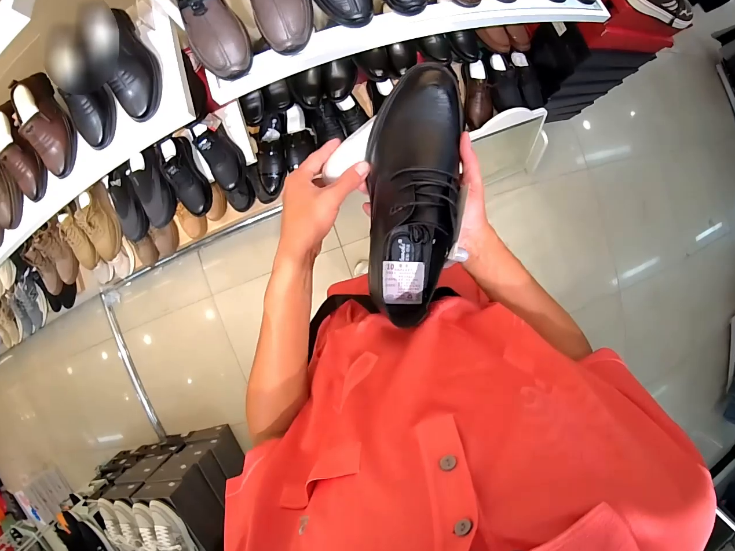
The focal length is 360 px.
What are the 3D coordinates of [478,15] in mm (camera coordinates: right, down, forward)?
(226, -520, 542)

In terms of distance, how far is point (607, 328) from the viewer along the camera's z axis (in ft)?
4.251

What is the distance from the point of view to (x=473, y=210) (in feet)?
1.219

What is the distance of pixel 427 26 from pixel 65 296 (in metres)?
1.646

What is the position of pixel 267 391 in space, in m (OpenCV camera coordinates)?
(-0.109, 0.127, 0.365)

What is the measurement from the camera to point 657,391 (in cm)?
133.2

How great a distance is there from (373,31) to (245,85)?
247 mm

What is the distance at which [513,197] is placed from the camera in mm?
1371

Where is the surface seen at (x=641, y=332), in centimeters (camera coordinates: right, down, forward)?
(135.2, 25.1, 134.6)

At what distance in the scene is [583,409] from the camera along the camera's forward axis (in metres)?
0.215

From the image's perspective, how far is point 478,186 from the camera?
35.8 centimetres

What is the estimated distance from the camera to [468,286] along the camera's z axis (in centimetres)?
48.1

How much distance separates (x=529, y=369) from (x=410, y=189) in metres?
0.191

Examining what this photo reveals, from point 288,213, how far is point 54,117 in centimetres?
64.4

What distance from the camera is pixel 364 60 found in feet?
3.015

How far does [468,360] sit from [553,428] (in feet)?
0.358

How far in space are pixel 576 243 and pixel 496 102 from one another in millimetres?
730

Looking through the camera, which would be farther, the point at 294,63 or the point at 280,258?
the point at 294,63

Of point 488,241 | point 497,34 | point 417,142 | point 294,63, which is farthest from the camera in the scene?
point 497,34

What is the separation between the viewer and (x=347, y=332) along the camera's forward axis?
0.417 meters

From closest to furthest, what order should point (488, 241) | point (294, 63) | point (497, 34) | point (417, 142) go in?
point (417, 142) → point (488, 241) → point (294, 63) → point (497, 34)

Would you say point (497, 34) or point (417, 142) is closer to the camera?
point (417, 142)
